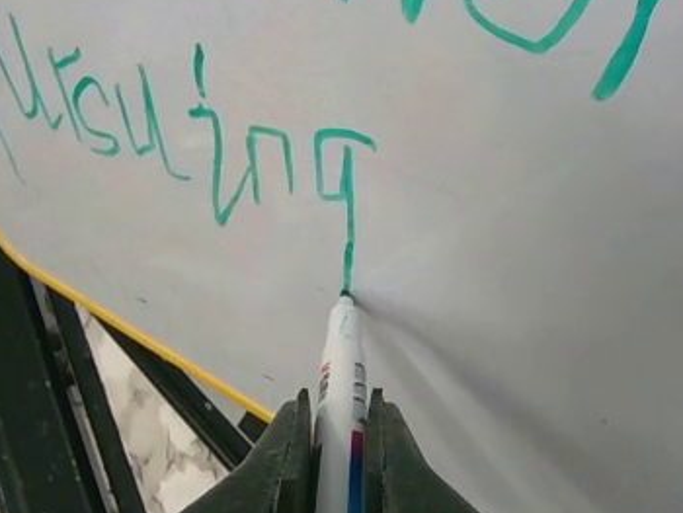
### Along the viewing direction, how far away is the marker @ 338,510 in inches? Round it. Don't use digits.
Four inches.

### Along the viewing direction, how far away is pixel 580,231 in inches? Round it. Don't use digits.
Six inches.

### Along the viewing direction, how far away is pixel 369,322 in inches? Round it. Don't use digits.
Eight inches.

### Along the viewing direction, how far away is pixel 522,116 in inches? Round it. Don't use digits.
Five inches.

### Along the viewing direction, how far away is pixel 443,299 in inches? Round it. Don't use digits.
Seven inches.

### Along the viewing direction, how far away is pixel 88,147 in inches? Round it. Don't use digits.
Ten inches.

### Is pixel 106,295 more remote from the camera than pixel 326,119?
Yes.

